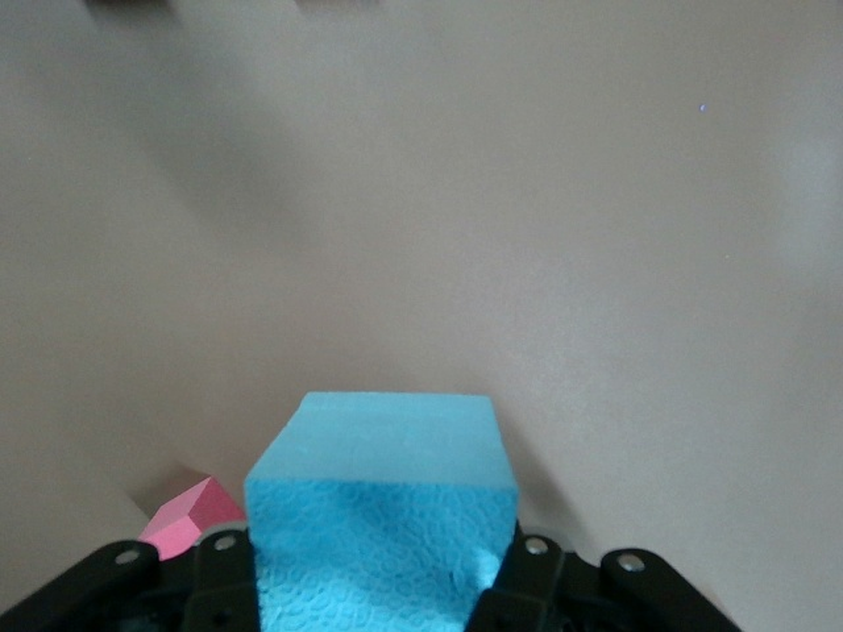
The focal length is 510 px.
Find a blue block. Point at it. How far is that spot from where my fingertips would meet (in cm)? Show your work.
Where the fingertips would meet: pixel (393, 514), depth ≈ 16.4 cm
Blue block: pixel (382, 499), depth ≈ 10.4 cm
Ahead = object depth − fingertip depth = 10.4 − 16.4 = -6.0 cm
Right of the fingertips ≈ 0.2 cm
Down from the fingertips ≈ -2.6 cm
Total distance = √(ahead² + right² + down²) = √((-6.0)² + 0.2² + (-2.6)²) = 6.5 cm
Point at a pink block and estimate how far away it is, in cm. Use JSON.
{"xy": [177, 526], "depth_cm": 41.7}
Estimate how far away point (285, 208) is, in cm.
41.2
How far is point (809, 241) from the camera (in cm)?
45.2
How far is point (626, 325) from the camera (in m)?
0.461
